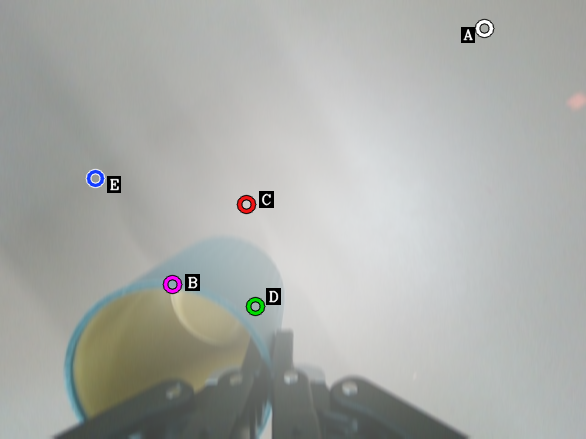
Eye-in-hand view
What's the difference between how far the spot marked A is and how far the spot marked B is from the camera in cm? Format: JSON {"result_cm": 9.5}
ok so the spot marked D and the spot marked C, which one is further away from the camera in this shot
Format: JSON {"result": "spot marked C"}
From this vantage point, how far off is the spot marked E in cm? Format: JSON {"result_cm": 26.7}
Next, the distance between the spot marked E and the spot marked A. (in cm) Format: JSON {"result_cm": 29.1}
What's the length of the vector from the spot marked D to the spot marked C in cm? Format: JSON {"result_cm": 12.4}
